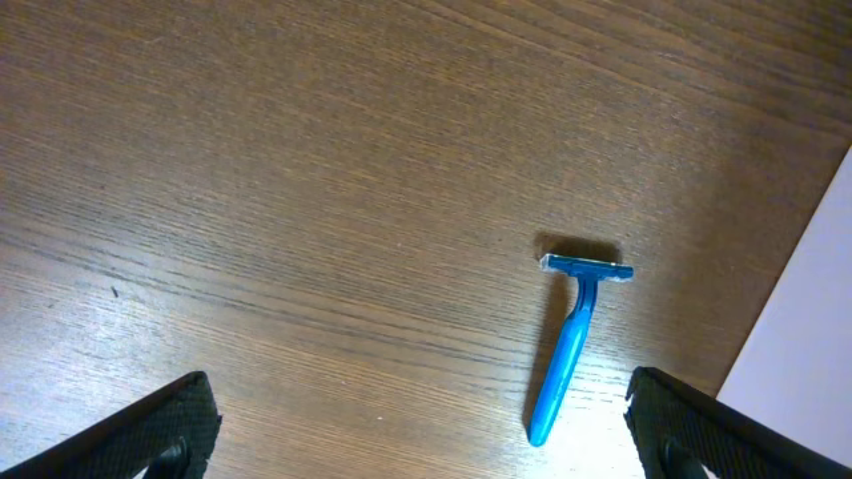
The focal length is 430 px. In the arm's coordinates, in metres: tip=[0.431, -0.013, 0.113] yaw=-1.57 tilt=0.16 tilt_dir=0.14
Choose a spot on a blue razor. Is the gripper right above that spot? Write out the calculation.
Blue razor: pixel (587, 270)
Where the gripper would land: (431, 236)
Error right in the image ≈ 0.074 m
Error up in the image ≈ -0.013 m
Image right, in the arm's axes = (cos(yaw), sin(yaw)) = (cos(-1.57), sin(-1.57)) = (0.001, -1.000)
Image up, in the arm's axes = (-sin(yaw), cos(yaw)) = (1.000, 0.001)
Move = error right · image right + error up · image up = 0.074 · (0.001, -1.000) + (-0.013) · (1.000, 0.001) = (-0.013, -0.074) m
New position = tip + move = (0.431, -0.013) + (-0.013, -0.074) = (0.418, -0.087) m
Length of the move = √((-0.013)² + (-0.074)²) = 0.075 m
Lined up (within 0.02 m)? 0.075 ≥ 0.02, so no
